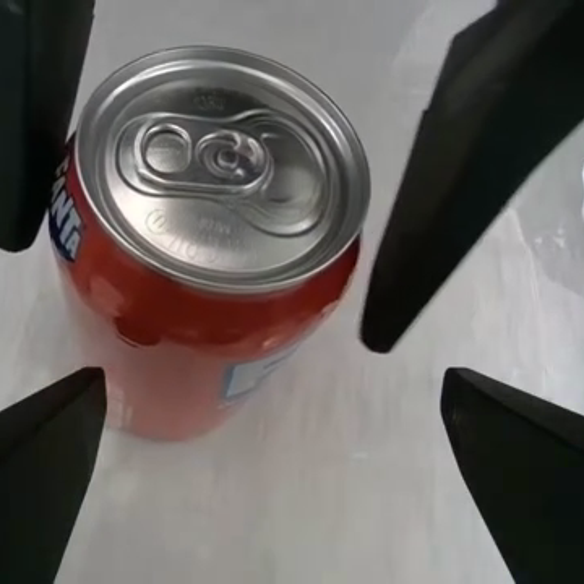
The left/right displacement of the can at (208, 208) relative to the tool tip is 1.2 cm left.
